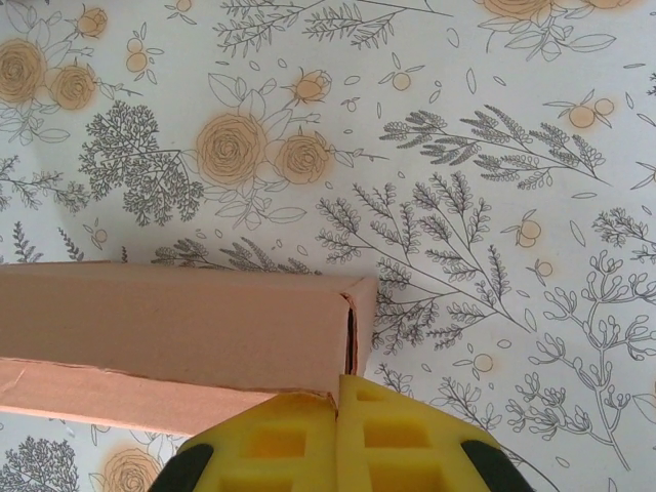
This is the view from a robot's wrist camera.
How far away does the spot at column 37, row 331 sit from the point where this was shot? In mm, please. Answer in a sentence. From where the picture was taken, the spot at column 37, row 331 is about 111 millimetres away.
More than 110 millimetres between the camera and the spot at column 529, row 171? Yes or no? Yes
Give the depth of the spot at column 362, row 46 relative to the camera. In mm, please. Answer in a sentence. From the look of it, the spot at column 362, row 46 is 210 millimetres from the camera.
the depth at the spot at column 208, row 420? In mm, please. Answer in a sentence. The camera sees the spot at column 208, row 420 at a depth of 105 millimetres.
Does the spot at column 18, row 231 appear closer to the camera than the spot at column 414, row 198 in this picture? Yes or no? No
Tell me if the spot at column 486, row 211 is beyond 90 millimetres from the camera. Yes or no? Yes
